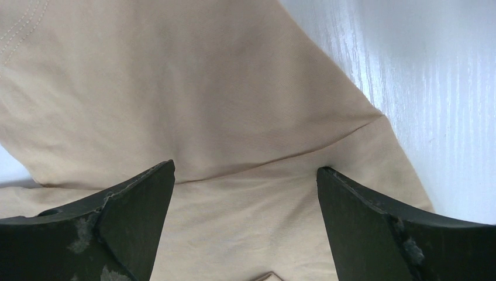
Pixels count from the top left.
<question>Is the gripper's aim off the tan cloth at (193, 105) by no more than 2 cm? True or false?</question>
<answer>False.</answer>
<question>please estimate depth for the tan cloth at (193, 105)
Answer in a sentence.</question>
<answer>It's about 14.6 cm away.</answer>
